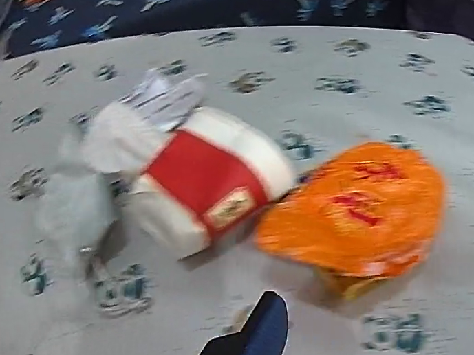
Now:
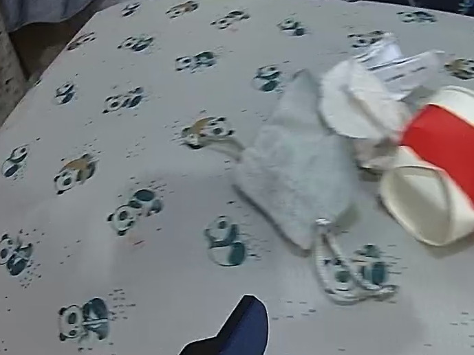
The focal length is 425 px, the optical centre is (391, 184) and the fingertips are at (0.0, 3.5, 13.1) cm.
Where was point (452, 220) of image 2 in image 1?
[176, 235]
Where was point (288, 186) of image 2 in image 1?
[65, 223]
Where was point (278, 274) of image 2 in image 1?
[66, 297]
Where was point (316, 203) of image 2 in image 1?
[80, 235]
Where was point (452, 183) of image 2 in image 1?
[174, 202]
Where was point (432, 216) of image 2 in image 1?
[169, 233]
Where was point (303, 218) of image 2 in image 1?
[74, 249]
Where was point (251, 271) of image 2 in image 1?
[48, 297]
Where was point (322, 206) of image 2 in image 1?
[85, 237]
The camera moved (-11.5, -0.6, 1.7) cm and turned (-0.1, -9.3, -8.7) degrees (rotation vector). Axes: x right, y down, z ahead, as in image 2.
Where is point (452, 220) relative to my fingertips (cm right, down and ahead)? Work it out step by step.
In image 1: (176, 235)
Lens distortion: too large to triangulate
Estimated depth ~ 20.6 cm
Right of the camera = (x - centre x) * depth / focal length = (452 - 391) * 20.6 / 425 = 3.0 cm
Down from the camera = (y - centre y) * depth / focal length = (220 - 184) * 20.6 / 425 = 1.7 cm
Offset = (right, down, depth) - fingertips = (3.0, 1.7, 20.6) - (0.0, 3.5, 13.1) = (3.0, -1.8, 7.5) cm
Between the fingers? no
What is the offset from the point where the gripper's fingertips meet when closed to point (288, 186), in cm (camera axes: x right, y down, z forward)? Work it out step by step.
In image 1: (65, 223)
Lens distortion: too large to triangulate
Estimated depth ~ 22.1 cm
Right of the camera = (x - centre x) * depth / focal length = (288 - 391) * 22.1 / 425 = -5.4 cm
Down from the camera = (y - centre y) * depth / focal length = (186 - 184) * 22.1 / 425 = 0.1 cm
Offset = (right, down, depth) - fingertips = (-5.4, 0.1, 22.1) - (0.0, 3.5, 13.1) = (-5.4, -3.4, 9.0) cm
Between the fingers? no
